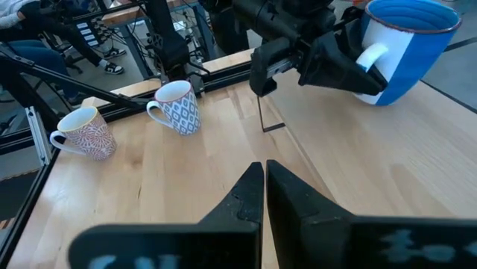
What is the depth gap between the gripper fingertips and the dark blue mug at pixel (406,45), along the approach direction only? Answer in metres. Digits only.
0.155
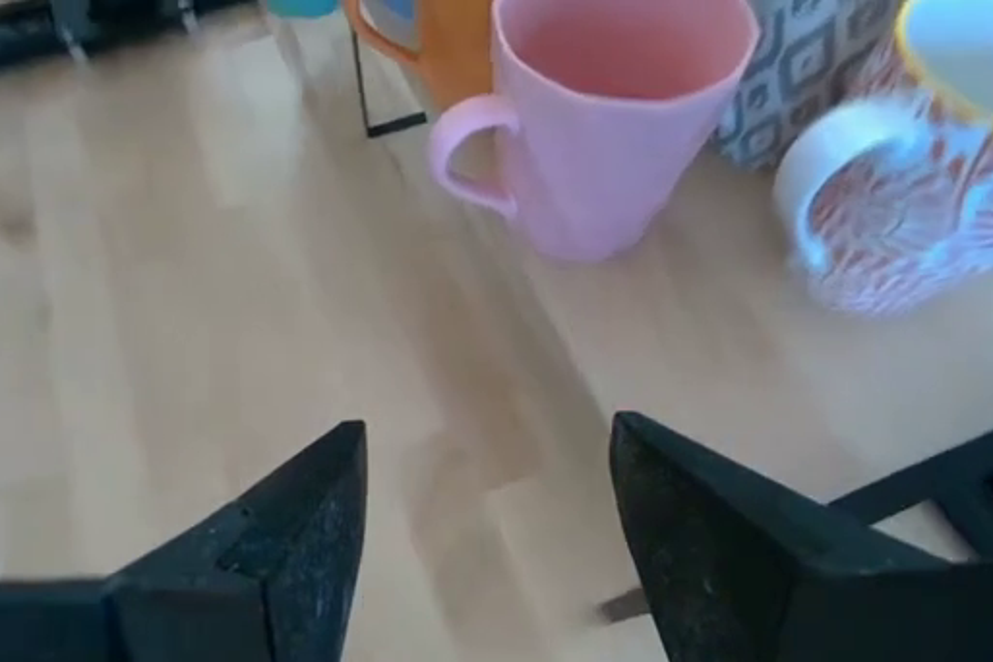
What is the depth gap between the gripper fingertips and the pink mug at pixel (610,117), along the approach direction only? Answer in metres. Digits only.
0.115
